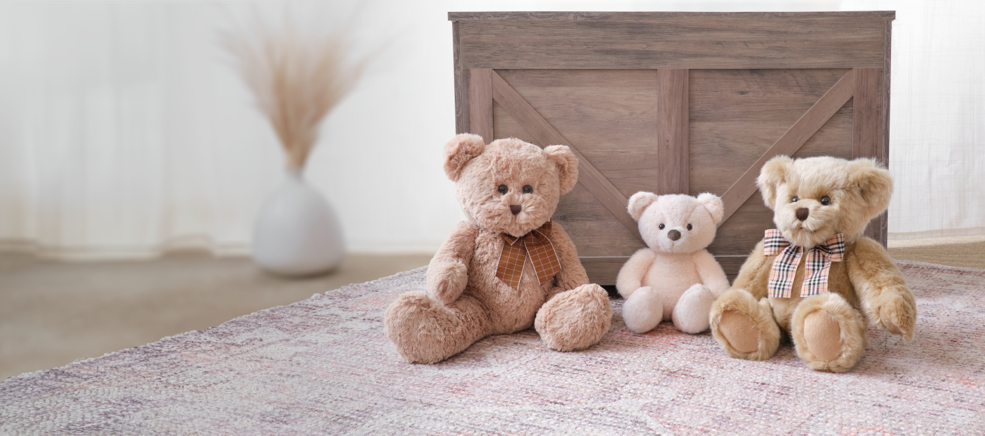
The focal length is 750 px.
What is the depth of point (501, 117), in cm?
140.1
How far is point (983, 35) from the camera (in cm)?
188.8
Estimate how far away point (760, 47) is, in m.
1.378
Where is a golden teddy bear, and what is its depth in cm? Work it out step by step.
Position in the image: (817, 268)
Opposite edges: (797, 354), (848, 161)
Size in pixels = √((848 − 797)² + (354 − 161)²) = 200 px
Physical size ≈ 28.7 cm
Distance = focal length × physical size / size in pixels = 750 × 28.7 / 200 = 107.6 cm
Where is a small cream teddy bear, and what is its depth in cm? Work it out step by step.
Position in the image: (672, 262)
Opposite edges: (652, 329), (683, 194)
Size in pixels = √((683 − 652)² + (329 − 194)²) = 139 px
Physical size ≈ 23.3 cm
Distance = focal length × physical size / size in pixels = 750 × 23.3 / 139 = 125.7 cm
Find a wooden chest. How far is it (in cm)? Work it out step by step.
Position in the image: (673, 106)
Opposite edges: (456, 106), (886, 106)
Size in pixels = 886 − 456 = 430 px
Physical size ≈ 79.5 cm
Distance = focal length × physical size / size in pixels = 750 × 79.5 / 430 = 138.7 cm
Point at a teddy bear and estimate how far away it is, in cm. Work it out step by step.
Position in the image: (501, 258)
Opposite edges: (440, 360), (539, 148)
Size in pixels = √((539 − 440)² + (360 − 148)²) = 234 px
Physical size ≈ 36.4 cm
Distance = focal length × physical size / size in pixels = 750 × 36.4 / 234 = 116.7 cm
